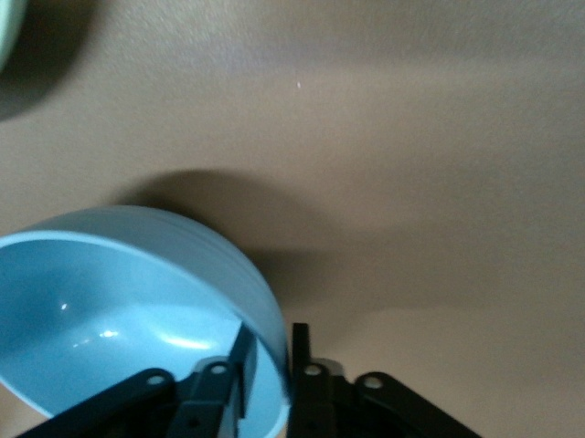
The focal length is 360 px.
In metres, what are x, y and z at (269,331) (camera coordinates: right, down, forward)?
(-0.009, 0.037, 0.121)

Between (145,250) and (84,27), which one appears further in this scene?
(84,27)

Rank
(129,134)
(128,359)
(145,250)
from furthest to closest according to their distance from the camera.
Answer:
(128,359) → (129,134) → (145,250)

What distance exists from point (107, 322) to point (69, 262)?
0.128 ft

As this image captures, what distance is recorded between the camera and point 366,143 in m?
0.14

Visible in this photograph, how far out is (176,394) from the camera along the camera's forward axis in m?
0.11

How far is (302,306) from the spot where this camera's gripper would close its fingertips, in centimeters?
3.2

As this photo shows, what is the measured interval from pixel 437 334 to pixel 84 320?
0.587 feet

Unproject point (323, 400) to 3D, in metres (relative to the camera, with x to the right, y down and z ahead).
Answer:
(0.008, 0.049, 0.098)

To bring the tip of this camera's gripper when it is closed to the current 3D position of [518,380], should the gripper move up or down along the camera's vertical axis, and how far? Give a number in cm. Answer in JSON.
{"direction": "down", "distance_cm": 2.6}

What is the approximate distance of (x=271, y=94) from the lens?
13.3cm

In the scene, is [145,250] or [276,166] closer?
[145,250]

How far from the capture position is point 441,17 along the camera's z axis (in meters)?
0.11

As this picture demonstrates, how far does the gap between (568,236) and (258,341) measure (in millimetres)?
143

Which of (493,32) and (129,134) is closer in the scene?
(493,32)

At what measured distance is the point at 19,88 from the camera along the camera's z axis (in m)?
0.14

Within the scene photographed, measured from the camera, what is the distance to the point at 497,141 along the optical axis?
0.13m

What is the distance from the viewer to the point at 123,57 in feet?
0.43

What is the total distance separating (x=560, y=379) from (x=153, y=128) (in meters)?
0.24

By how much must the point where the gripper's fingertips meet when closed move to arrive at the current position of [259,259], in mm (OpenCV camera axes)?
(-7, -44, 10)

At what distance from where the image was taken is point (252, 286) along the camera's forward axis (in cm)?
12.5

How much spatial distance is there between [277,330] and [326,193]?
0.06 metres

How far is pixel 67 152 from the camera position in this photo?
0.16 meters

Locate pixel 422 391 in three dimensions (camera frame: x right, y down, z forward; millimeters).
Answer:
(76, 101, 211)

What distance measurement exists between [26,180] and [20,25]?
0.228ft

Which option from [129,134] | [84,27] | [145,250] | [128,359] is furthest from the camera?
[128,359]

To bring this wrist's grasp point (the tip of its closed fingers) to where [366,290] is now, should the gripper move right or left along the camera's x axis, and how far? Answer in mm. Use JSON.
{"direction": "right", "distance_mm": 45}
